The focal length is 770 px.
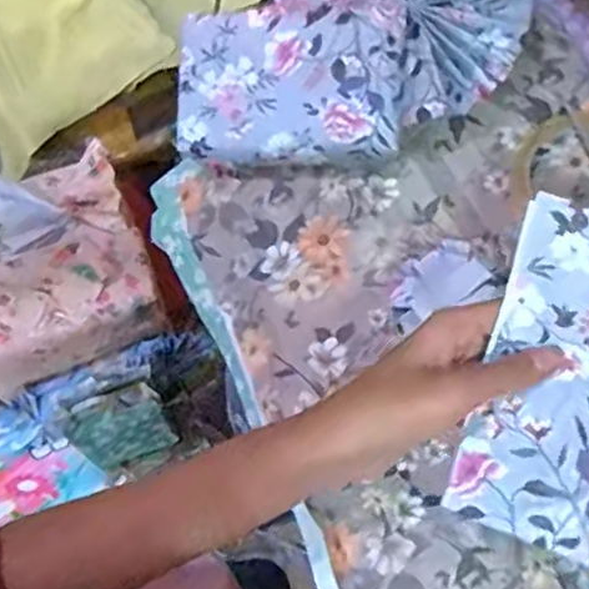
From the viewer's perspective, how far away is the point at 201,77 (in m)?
0.522

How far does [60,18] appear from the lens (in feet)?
3.372

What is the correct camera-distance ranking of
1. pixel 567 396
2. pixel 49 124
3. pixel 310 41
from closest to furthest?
pixel 567 396 < pixel 310 41 < pixel 49 124

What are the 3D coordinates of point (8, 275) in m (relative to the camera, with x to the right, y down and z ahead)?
(-0.283, -0.019, 0.752)

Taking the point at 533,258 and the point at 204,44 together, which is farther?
the point at 204,44

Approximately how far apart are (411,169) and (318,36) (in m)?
0.110

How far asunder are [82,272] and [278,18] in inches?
13.78

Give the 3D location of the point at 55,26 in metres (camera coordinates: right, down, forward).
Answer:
(-0.324, -0.363, 1.024)

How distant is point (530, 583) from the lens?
0.435 m

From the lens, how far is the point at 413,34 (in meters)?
0.506

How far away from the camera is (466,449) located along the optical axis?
1.217 ft

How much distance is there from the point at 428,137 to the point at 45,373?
0.516 meters

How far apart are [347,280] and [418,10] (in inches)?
7.26

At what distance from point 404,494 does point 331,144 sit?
226 millimetres

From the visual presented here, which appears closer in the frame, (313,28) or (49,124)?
(313,28)

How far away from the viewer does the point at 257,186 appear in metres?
0.552

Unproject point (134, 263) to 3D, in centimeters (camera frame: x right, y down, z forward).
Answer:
(-16.6, -3.2, 79.0)

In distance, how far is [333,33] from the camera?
50.9 cm

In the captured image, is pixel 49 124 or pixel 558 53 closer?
pixel 558 53

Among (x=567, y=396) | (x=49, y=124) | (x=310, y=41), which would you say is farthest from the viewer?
(x=49, y=124)

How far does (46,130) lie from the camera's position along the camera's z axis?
39.05 inches

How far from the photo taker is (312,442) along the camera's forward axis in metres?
0.362
